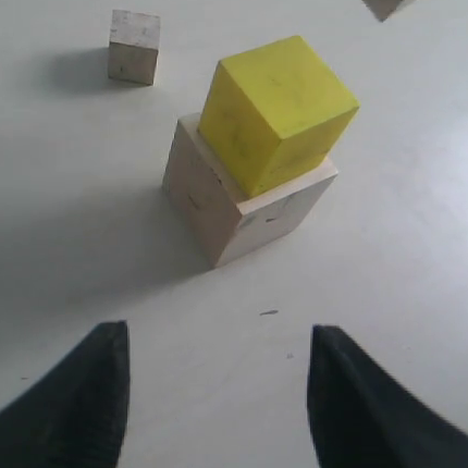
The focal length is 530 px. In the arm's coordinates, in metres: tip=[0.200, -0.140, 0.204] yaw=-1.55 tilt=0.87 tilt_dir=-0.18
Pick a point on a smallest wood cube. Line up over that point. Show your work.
Smallest wood cube: at (136, 45)
Where the gripper would land: (135, 451)
Gap right in the picture: about -0.023 m
Gap up in the picture: about 0.292 m
Picture right, in the arm's axes = (cos(yaw), sin(yaw)) = (cos(-1.55), sin(-1.55)) = (0.021, -1.000)
Picture up, in the arm's axes = (-sin(yaw), cos(yaw)) = (1.000, 0.021)
Move = gap right * picture right + gap up * picture up = -0.023 * (0.021, -1.000) + 0.292 * (1.000, 0.021) = (0.292, 0.029) m
Goal = tip + move = (0.200, -0.140) + (0.292, 0.029) = (0.492, -0.111) m
Distance to move = sqrt(0.292^2 + 0.029^2) = 0.293 m
Lined up before moving (within 0.02 m)? 0.293 >= 0.02, so no
